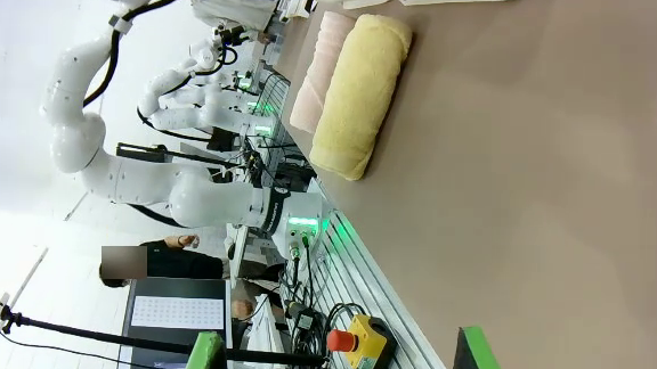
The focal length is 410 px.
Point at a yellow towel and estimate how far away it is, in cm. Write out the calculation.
Position in the image: (363, 95)
Opposite edges: (329, 85), (389, 105)
Apparent size = √((389 − 329)² + (105 − 85)²) = 63 px
Physical size ≈ 8.2 cm
Depth = focal length × physical size ÷ apparent size = 410 × 8.2 ÷ 63 = 53.4 cm
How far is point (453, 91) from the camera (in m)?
0.40
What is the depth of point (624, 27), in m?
0.21
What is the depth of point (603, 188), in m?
0.22
